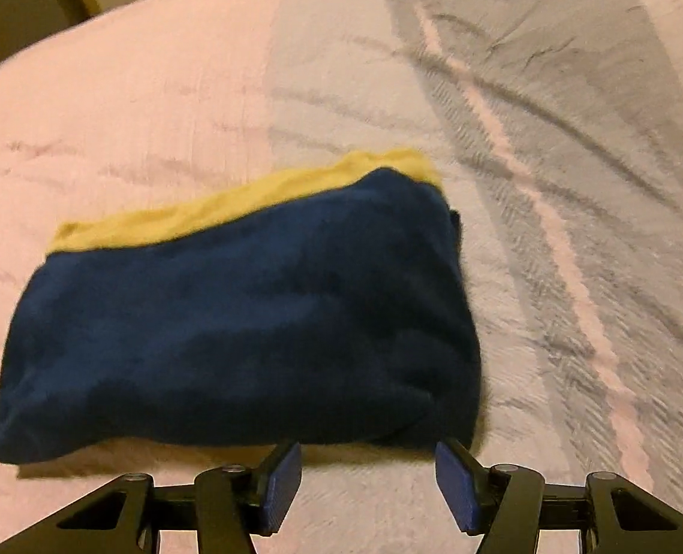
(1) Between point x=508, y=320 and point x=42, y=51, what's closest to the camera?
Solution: Point x=508, y=320.
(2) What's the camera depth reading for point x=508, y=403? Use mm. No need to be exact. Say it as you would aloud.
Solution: Three hundred fourteen millimetres.
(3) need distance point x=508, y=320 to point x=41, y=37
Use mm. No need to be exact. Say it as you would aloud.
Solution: Three thousand three hundred forty-one millimetres.
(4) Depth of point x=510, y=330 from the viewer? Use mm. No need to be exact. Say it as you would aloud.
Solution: Three hundred forty-six millimetres.
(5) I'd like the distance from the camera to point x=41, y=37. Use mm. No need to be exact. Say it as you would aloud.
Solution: Two thousand two hundred six millimetres.
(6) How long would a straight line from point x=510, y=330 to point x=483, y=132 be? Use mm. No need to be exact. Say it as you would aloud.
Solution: Two hundred fifty-three millimetres.
